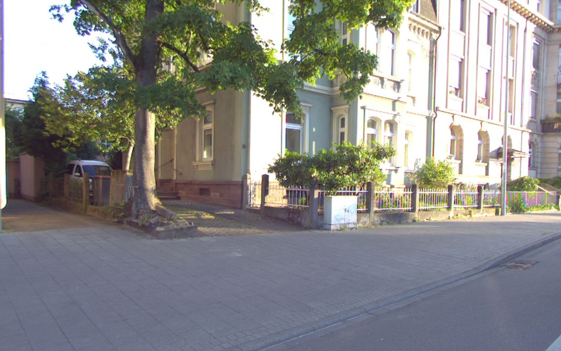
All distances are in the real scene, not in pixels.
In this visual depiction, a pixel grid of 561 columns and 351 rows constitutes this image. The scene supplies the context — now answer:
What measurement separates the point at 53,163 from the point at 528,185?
83.8 feet

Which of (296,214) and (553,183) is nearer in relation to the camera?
(296,214)

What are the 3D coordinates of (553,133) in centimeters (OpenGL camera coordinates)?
(2131, 318, -3286)

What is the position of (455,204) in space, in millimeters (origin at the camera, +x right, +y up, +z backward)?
(7067, -1155, -16726)

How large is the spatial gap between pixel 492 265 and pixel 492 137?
71.3ft

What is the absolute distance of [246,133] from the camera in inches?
573

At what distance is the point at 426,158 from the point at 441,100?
3497 millimetres

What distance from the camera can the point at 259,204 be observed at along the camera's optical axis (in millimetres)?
14245

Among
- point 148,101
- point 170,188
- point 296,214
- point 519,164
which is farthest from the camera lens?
point 519,164

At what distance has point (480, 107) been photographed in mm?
26137

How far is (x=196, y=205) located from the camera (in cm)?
1467

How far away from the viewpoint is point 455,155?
79.6 feet

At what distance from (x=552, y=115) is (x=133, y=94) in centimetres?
3420

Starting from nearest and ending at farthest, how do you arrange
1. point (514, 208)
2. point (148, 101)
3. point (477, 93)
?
point (148, 101) → point (514, 208) → point (477, 93)

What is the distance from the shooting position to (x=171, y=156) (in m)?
20.3

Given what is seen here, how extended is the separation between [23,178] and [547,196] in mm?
30503

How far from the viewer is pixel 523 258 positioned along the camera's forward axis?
9.14 m

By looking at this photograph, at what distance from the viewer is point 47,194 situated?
62.8ft

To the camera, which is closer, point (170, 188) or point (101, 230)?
point (101, 230)

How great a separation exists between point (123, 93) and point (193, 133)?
8.74 meters

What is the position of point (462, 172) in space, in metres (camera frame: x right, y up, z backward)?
(10.82, 0.15, -24.68)

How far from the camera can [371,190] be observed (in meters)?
13.3

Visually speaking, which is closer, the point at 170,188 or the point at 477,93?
the point at 170,188
